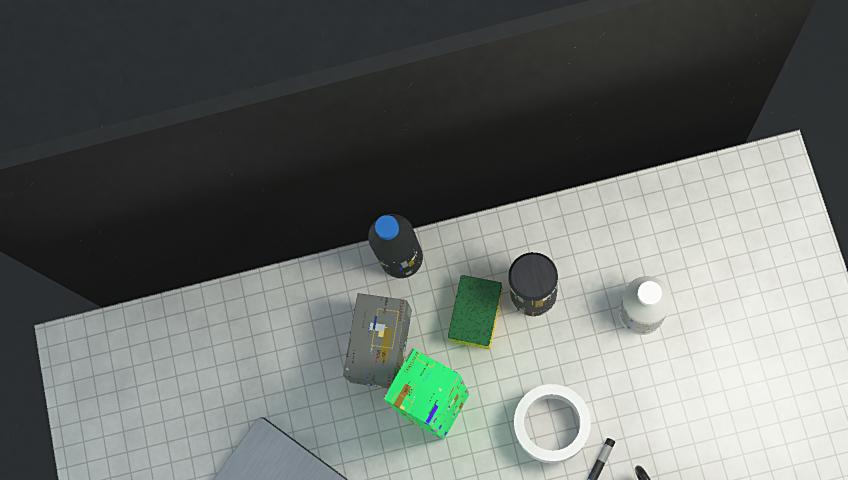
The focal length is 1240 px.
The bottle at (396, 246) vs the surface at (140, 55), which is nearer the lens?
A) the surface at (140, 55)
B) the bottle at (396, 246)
B) the bottle at (396, 246)
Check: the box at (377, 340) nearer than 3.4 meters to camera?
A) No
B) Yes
B) Yes
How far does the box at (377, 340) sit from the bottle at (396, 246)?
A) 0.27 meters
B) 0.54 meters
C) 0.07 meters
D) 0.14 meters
D) 0.14 meters
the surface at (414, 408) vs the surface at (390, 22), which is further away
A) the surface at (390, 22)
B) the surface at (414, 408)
A) the surface at (390, 22)
